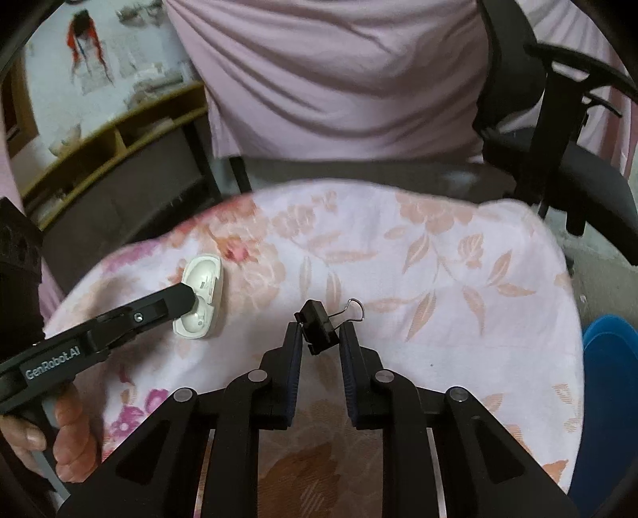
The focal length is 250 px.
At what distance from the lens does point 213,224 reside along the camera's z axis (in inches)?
8.31

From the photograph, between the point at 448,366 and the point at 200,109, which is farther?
the point at 200,109

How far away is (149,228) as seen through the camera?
104.1 cm

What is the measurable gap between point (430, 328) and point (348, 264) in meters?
0.064

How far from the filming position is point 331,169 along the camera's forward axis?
1.019m

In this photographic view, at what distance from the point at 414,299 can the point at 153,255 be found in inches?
9.79

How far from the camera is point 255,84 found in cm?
73.6

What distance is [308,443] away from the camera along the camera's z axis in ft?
0.296

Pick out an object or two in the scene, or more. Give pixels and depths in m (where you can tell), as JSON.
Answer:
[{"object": "blue bin", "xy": [610, 379]}, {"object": "black binder clip", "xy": [319, 335], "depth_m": 0.115}, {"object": "pink curtain", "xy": [339, 80], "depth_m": 0.652}, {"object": "case", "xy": [203, 279], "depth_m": 0.163}]

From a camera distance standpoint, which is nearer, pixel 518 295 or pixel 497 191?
pixel 518 295

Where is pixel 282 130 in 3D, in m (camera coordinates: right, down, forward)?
(-0.133, -0.533, 0.856)

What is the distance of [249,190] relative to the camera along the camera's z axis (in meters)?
1.275

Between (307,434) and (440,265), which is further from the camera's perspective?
(440,265)

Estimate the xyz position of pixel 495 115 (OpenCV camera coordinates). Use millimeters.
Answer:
(419, -353, 375)

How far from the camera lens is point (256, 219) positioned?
0.198m

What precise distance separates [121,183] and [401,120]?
1.247 metres

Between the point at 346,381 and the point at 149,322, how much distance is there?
11.1 centimetres

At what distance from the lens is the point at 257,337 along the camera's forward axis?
0.443ft
